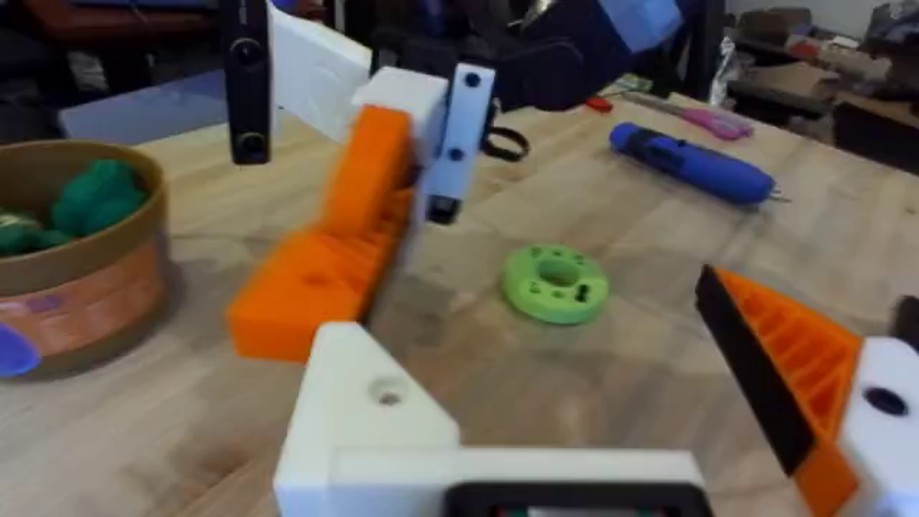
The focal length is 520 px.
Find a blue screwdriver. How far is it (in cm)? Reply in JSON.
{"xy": [689, 161], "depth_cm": 63.3}
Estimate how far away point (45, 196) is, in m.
0.368
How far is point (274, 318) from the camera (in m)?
0.150
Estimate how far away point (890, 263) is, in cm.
56.7
